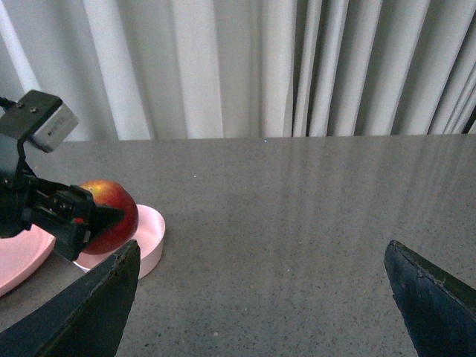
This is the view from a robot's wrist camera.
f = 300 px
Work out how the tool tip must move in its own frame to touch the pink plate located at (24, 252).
Left 31cm, then down 22cm, then forward 23cm

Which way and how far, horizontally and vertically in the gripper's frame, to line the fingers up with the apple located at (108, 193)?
Left 15cm, then down 10cm

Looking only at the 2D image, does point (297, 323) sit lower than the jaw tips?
Yes

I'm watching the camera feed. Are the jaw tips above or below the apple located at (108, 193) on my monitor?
Below

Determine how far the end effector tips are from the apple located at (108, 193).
27cm

